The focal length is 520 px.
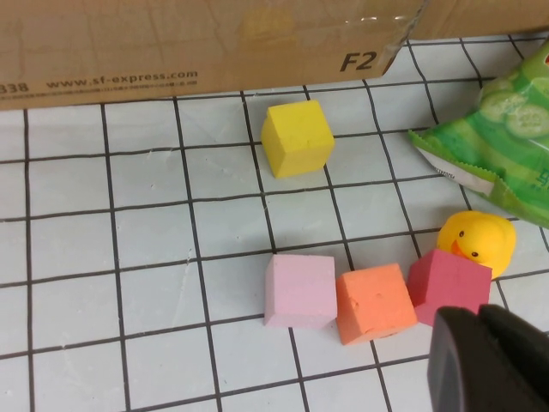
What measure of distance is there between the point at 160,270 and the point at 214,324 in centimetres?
4.8

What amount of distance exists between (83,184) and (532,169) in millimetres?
296

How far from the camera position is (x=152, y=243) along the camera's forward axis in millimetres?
331

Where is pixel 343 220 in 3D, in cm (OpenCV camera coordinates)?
(5.1, 0.5, 36.4)

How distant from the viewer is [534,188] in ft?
1.140

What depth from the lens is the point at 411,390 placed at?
32.2 cm

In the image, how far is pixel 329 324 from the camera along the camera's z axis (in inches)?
12.98

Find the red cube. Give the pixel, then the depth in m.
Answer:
(449, 280), 0.321 m

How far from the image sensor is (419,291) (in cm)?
32.5

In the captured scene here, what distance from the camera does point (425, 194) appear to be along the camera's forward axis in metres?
0.385

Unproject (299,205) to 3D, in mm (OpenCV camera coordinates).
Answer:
(20, -5, 362)

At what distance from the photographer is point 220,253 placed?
337mm

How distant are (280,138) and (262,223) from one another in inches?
2.31

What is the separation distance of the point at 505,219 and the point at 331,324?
14.3 centimetres

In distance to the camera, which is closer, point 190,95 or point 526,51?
point 190,95

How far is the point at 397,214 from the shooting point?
37.4cm

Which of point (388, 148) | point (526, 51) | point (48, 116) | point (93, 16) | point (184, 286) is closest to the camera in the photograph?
point (93, 16)

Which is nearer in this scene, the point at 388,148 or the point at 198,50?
the point at 198,50
